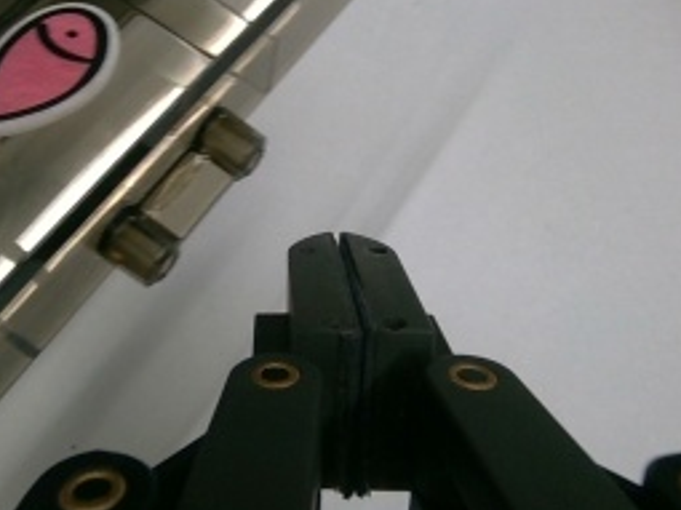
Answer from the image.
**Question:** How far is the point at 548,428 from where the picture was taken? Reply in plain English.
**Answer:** The depth is 7 cm.

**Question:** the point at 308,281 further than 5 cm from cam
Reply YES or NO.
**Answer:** YES

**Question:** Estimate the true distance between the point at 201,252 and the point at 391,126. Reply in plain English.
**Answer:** It's about 8 cm.

